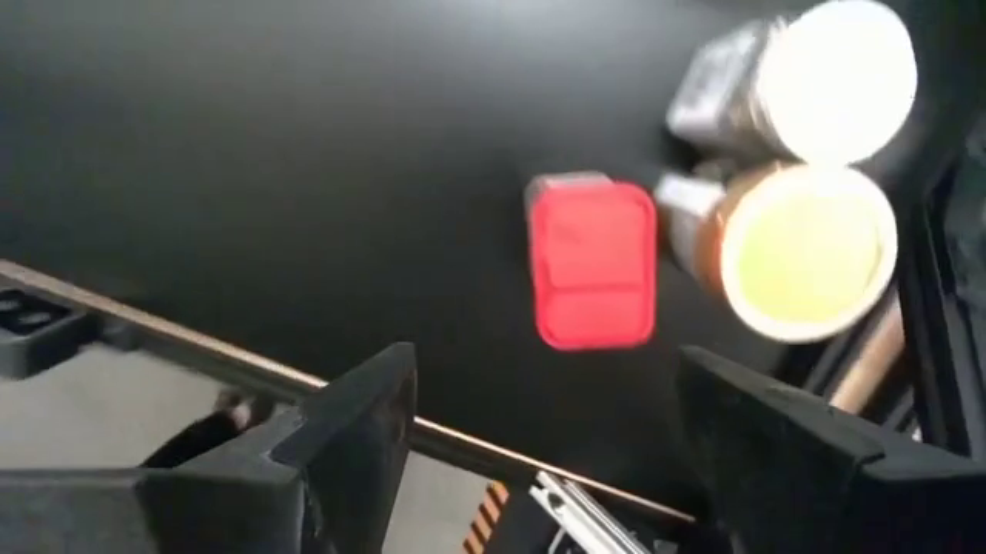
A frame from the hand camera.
(1) What's the left-right separation from the fingertips to the round white lid at pixel (837, 76)? Answer in centimetres.
Solution: 9.6 cm right
(2) Identify whether the white-lidded jar at pixel (798, 86) is left or right of the gripper in the image.
Solution: right
(3) After a 5 cm push forward along its pointing axis, is the end effector still shy of the round white lid at pixel (837, 76)?
Solution: yes
(4) i need the depth for the white-lidded jar at pixel (798, 86)
Answer in centimetres.
Solution: roughly 15.8 cm
